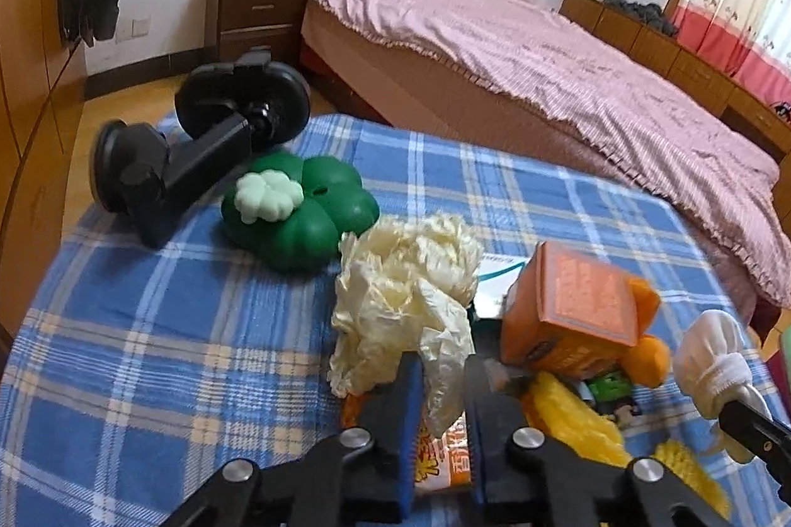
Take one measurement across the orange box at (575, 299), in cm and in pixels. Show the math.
Real size ≈ 5.8 cm
Opposite edges: (561, 374), (585, 254)
Apparent size = √((585 − 561)² + (374 − 254)²) = 122 px
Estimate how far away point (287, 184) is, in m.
0.195
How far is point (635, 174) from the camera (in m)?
0.722
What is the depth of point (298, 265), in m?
0.198
